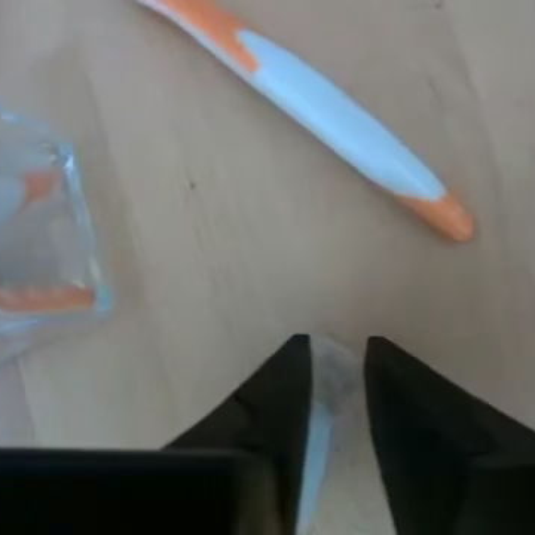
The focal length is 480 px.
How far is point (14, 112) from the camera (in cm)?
13.9
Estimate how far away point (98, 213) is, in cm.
13.2
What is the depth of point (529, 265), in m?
0.105
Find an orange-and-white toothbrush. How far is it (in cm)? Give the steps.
Location: (272, 69)
Opposite edges: (300, 124), (331, 84)
Apparent size = √((331 − 300)² + (124 − 84)²) = 51 px
Real size ≈ 1.1 cm
Distance from the camera = focal length × real size / apparent size = 480 × 1.1 / 51 = 10.4 cm
